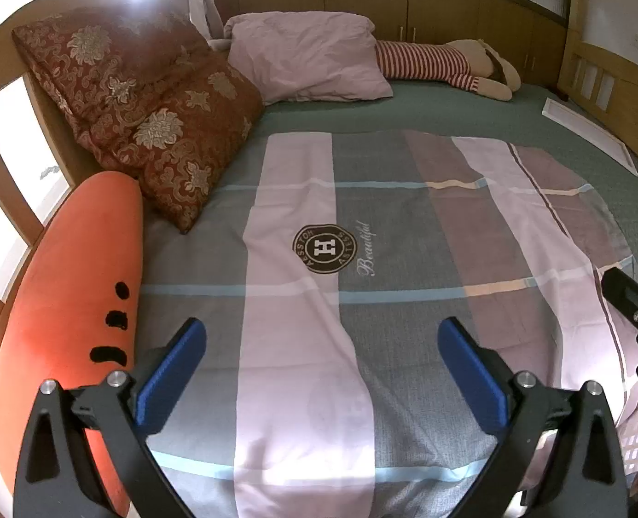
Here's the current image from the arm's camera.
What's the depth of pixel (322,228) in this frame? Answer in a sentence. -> Seen from the camera, pixel (322,228) lies at a depth of 38 centimetres.
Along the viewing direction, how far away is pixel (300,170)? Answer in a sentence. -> Relative to the camera, pixel (300,170) sits at a depth of 47 centimetres.
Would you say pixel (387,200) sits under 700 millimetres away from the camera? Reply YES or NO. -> YES
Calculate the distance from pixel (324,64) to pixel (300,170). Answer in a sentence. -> Taking depth into account, pixel (324,64) and pixel (300,170) are 43 centimetres apart.
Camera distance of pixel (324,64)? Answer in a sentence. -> The distance between the lens and pixel (324,64) is 65 centimetres.
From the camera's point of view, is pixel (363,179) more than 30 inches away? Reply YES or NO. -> NO
